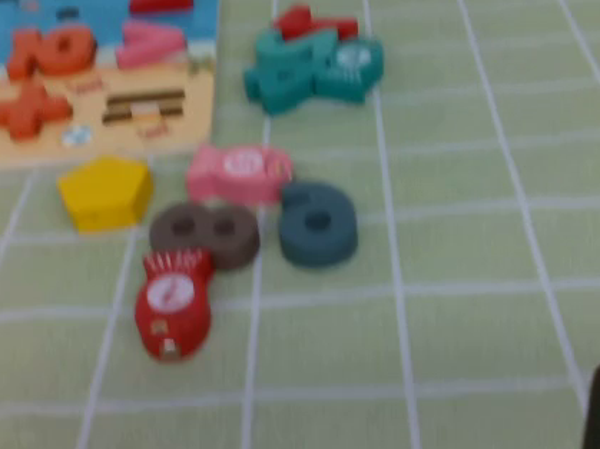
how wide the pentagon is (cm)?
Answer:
~3.5cm
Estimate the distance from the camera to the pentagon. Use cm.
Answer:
~32.4cm
